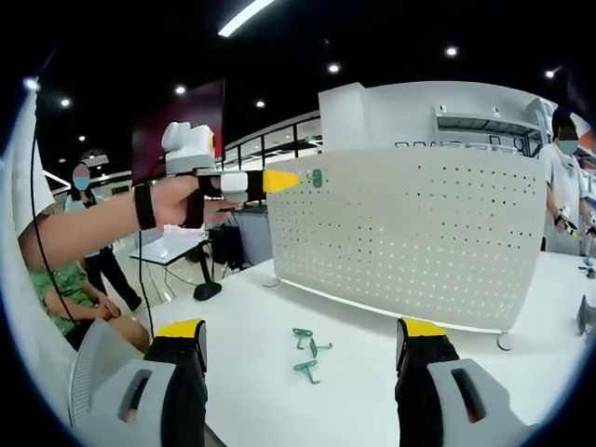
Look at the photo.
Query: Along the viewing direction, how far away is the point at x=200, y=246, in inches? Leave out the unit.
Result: 28.8
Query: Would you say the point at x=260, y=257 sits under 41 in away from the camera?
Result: No
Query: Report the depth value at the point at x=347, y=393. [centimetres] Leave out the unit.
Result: 22.4
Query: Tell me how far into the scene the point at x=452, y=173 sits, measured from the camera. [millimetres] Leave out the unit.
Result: 264
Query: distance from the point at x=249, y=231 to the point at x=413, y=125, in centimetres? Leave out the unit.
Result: 269.6
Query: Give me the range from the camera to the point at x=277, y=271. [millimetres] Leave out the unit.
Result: 636
